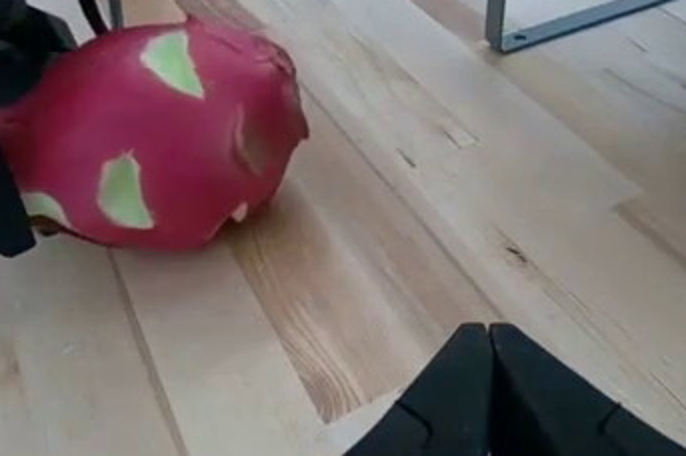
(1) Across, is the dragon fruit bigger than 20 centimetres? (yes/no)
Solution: no
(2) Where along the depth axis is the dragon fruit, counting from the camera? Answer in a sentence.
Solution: The camera's distance to the dragon fruit comes out to 22.8 centimetres.
